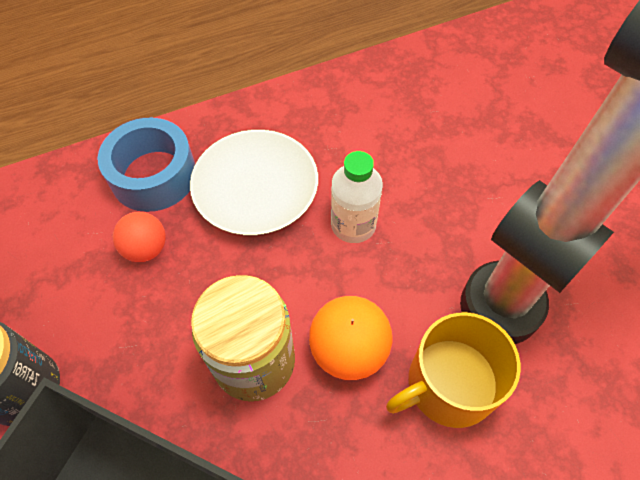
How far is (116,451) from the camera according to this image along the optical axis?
54.4cm

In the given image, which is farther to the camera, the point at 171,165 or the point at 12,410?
the point at 171,165

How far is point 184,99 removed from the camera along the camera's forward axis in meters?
1.688

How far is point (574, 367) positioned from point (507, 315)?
9.5cm

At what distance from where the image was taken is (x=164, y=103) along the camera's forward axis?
1681 millimetres

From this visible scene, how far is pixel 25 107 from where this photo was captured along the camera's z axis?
167.8 centimetres

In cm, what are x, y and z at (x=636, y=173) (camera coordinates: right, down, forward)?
(21.5, -4.5, 38.0)

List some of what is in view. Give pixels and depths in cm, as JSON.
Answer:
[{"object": "ball", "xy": [139, 237], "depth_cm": 60.5}]

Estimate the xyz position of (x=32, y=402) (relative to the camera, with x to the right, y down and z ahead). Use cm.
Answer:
(-23.2, 13.1, 45.2)

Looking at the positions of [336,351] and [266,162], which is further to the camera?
[266,162]

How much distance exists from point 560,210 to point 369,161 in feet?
0.665

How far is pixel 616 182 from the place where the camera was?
38.7cm

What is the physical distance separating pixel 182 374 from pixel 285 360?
0.132 m

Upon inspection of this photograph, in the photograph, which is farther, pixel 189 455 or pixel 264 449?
pixel 264 449

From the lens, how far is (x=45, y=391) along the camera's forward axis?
46.2 cm

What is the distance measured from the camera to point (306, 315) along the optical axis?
2.017 feet

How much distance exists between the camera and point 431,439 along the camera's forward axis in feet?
1.805

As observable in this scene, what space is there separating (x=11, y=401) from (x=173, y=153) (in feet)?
1.131
